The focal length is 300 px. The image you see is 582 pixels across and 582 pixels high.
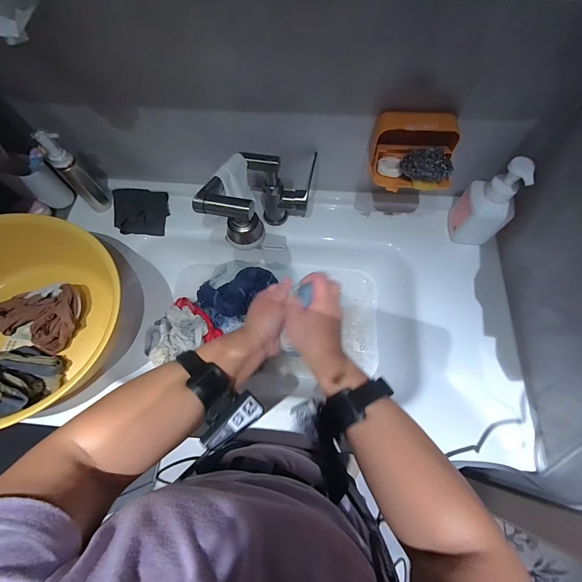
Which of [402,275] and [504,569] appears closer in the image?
[504,569]

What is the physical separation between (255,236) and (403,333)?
354mm

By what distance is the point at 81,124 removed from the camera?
54.1 centimetres

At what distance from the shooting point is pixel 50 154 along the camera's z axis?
0.530m

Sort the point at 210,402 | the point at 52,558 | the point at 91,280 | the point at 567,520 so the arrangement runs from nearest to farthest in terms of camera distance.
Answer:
1. the point at 52,558
2. the point at 210,402
3. the point at 567,520
4. the point at 91,280

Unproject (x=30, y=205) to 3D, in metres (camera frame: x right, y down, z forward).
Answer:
(-0.530, -0.174, 0.608)

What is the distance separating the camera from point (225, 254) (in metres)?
0.725

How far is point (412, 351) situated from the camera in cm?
56.0

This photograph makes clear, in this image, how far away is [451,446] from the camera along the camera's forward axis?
47.7 centimetres

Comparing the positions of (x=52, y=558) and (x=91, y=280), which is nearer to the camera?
(x=52, y=558)

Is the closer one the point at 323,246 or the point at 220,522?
the point at 220,522

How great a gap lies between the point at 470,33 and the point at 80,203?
2.512 feet

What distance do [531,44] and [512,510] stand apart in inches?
27.20

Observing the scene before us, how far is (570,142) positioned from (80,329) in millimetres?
875

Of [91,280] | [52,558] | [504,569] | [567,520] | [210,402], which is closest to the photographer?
[52,558]

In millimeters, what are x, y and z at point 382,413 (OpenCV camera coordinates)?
(89, 119, 291)

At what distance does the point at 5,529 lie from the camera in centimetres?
17.8

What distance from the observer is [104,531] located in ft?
0.700

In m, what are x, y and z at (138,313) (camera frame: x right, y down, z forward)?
(-0.317, 0.048, 0.623)

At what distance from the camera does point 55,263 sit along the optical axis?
618 mm

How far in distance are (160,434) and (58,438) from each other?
0.257ft

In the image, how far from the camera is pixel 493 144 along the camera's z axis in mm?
535

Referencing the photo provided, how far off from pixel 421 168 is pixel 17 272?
0.744 metres
